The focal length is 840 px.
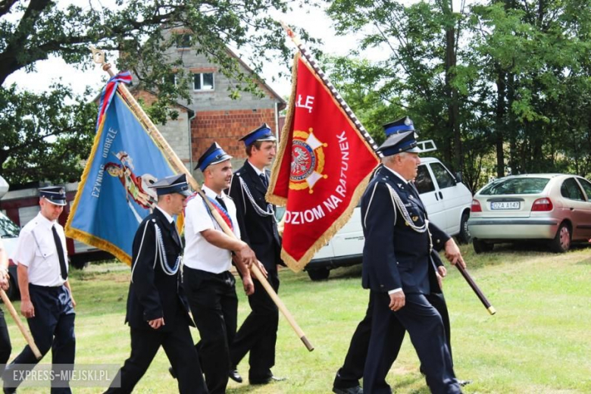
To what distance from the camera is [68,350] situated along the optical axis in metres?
6.88

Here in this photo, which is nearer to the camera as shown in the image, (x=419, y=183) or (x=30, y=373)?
(x=30, y=373)

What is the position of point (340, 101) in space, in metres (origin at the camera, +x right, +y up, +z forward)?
(0.38, 0.80, 7.09)

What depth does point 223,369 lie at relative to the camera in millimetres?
6512

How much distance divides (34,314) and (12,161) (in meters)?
20.0

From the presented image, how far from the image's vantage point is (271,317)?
7242 millimetres

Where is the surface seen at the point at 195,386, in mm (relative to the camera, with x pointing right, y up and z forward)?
(-692, -1314, 5844)

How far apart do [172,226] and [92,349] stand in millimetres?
4569

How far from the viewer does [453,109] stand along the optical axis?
73.4ft

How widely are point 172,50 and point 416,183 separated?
25.8 meters

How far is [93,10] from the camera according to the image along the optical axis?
68.2 feet

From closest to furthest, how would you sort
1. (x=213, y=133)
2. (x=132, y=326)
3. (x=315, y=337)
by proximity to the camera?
(x=132, y=326) < (x=315, y=337) < (x=213, y=133)

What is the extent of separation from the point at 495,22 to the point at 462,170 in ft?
15.5

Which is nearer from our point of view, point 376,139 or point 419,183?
point 419,183

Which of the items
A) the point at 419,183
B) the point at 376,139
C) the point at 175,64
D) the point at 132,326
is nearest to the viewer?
the point at 132,326

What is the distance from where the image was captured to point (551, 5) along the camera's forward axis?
21.6 meters

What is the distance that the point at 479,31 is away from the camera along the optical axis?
21.0m

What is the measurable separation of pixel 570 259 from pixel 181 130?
97.7 ft

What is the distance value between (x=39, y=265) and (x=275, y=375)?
2289mm

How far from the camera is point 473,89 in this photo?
2256cm

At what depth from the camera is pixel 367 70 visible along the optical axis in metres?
22.7

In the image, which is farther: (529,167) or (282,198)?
(529,167)

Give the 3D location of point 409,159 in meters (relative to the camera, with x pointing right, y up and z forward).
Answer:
(0.78, 0.26, 5.73)
